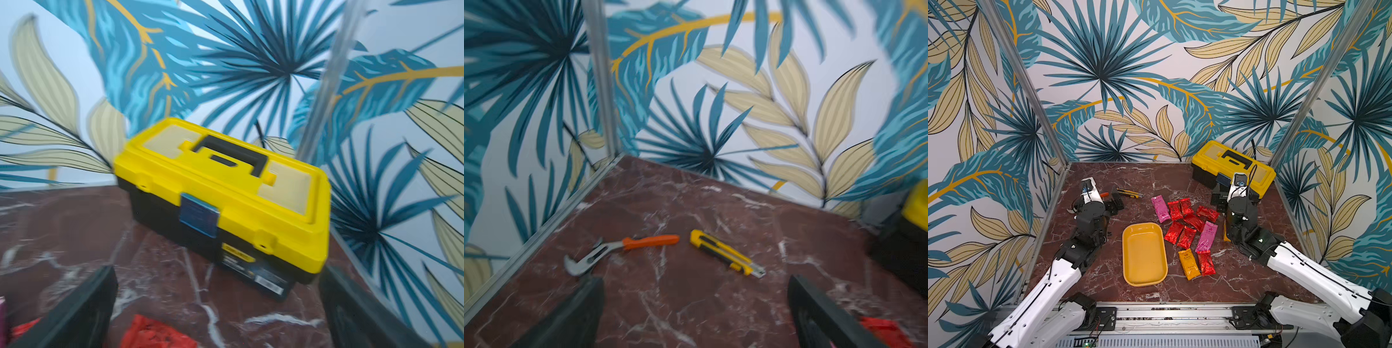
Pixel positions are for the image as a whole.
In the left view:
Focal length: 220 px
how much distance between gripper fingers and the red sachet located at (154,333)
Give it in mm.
About 288 millimetres
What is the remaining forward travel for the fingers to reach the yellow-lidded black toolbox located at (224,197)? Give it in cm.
About 18.5 centimetres
